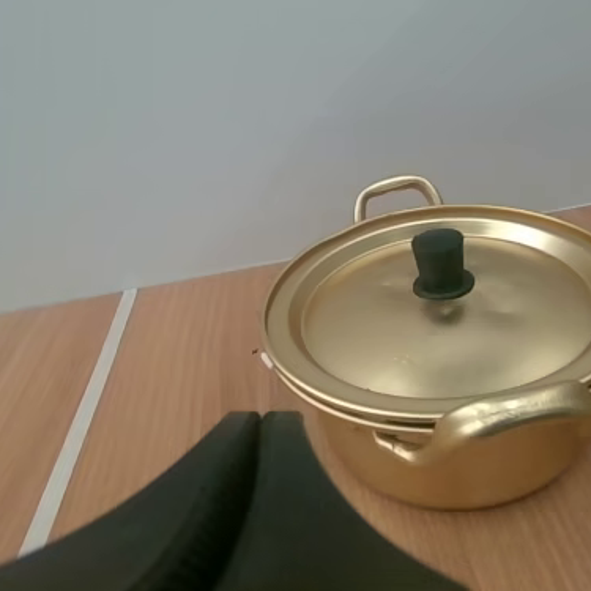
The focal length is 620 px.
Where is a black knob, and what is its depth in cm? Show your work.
Location: (442, 281)
Endpoints: (441, 229), (444, 298)
Size in pixels = √((444 - 441)² + (298 - 229)²) = 69 px
True size ≈ 3.1 cm
Distance = focal length · true size / size in pixels = 620 · 3.1 / 69 = 27.9 cm
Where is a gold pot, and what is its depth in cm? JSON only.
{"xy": [453, 339], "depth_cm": 24.9}
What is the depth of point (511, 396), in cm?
18.9
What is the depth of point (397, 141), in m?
0.451
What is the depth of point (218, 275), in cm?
49.4
